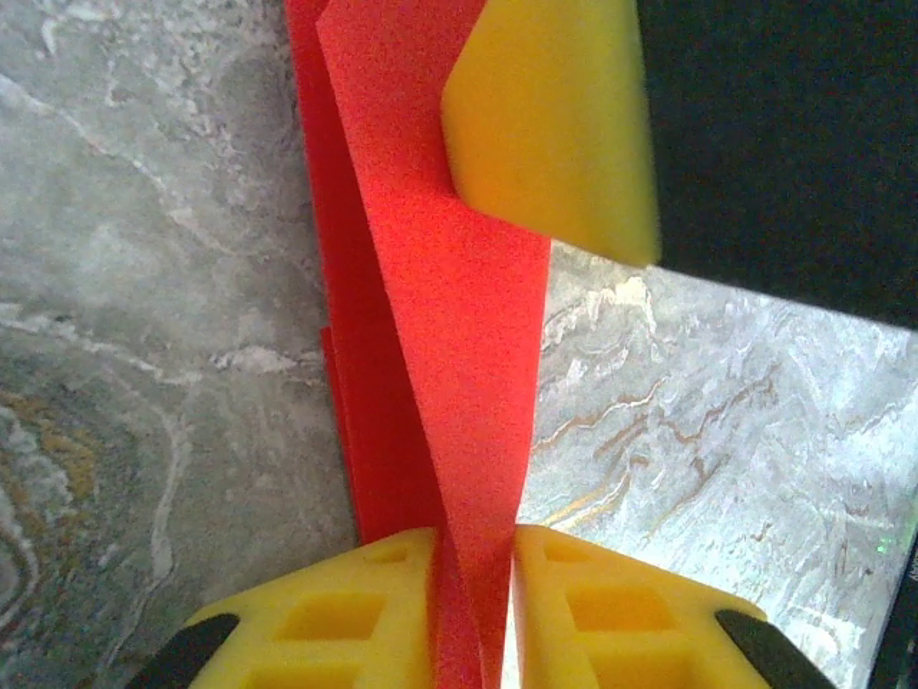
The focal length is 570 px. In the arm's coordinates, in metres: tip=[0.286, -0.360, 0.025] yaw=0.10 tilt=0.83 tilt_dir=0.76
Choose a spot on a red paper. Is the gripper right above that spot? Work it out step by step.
Red paper: pixel (435, 283)
Where the gripper would land: (474, 557)
Offset right in the picture ≈ -0.013 m
Offset up in the picture ≈ 0.043 m
Picture right, in the arm's axes = (cos(yaw), sin(yaw)) = (cos(0.10), sin(0.10)) = (0.995, 0.100)
Picture up, in the arm's axes = (-sin(yaw), cos(yaw)) = (-0.100, 0.995)
Move = offset right × picture right + offset up × picture up = -0.013 × (0.995, 0.100) + 0.043 × (-0.100, 0.995) = (-0.017, 0.041) m
Goal = tip + move = (0.286, -0.360) + (-0.017, 0.041) = (0.269, -0.319) m
Distance to move = √((-0.017)² + 0.041²) = 0.044 m
Lined up (within 0.02 m)? 0.044 ≥ 0.02, so no
